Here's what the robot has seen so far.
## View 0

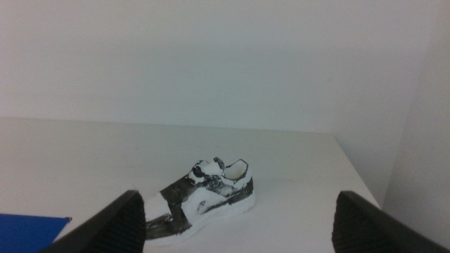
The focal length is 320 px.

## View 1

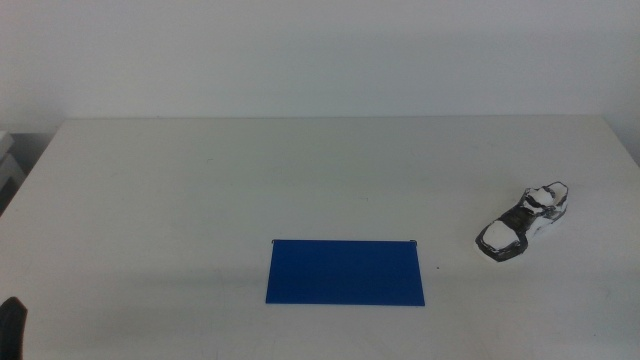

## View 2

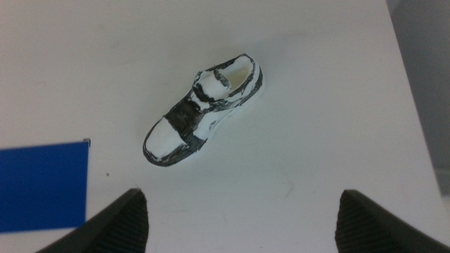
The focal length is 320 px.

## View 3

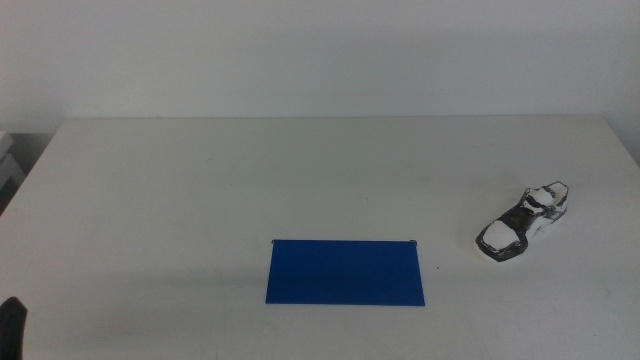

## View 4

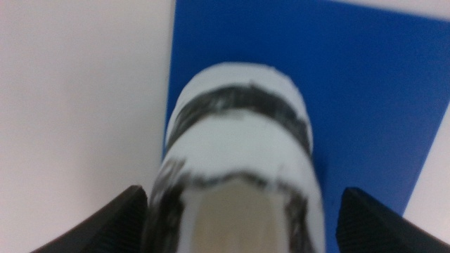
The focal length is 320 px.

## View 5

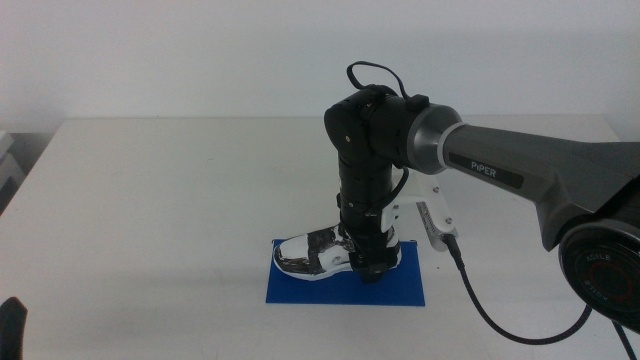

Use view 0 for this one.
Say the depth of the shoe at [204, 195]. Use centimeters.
36.0 cm from the camera.
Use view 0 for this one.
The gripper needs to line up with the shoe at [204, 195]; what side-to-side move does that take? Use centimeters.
Estimate: 2.9 cm to the left.
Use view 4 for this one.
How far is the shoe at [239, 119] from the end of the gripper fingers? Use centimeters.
About 4.3 cm.
